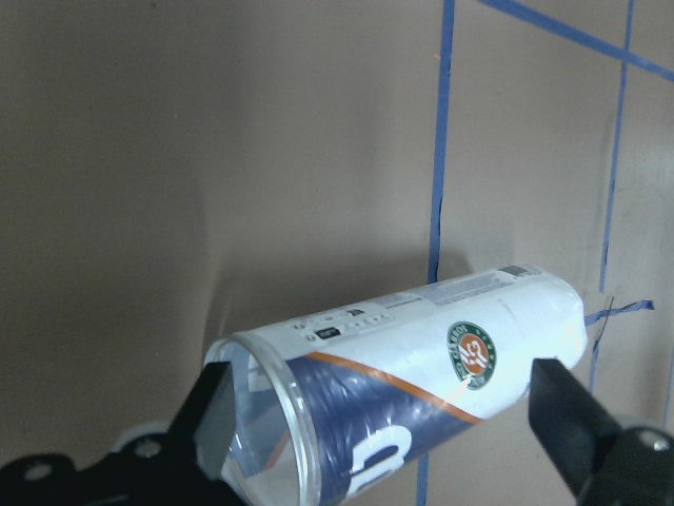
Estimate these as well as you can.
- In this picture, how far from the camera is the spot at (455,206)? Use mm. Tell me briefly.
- The spot at (455,206) is at a depth of 314 mm.
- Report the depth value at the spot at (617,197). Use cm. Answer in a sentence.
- Looking through the camera, the spot at (617,197) is about 46.1 cm away.
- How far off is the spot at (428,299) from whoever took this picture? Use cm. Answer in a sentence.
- The distance from the camera to the spot at (428,299) is 22.9 cm.
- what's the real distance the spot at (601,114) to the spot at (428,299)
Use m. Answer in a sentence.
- The segment joining the spot at (601,114) and the spot at (428,299) has a length of 0.295 m.
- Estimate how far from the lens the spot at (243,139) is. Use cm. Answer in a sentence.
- The z-distance from the camera to the spot at (243,139) is 21.7 cm.
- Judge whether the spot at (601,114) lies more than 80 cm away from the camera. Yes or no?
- No
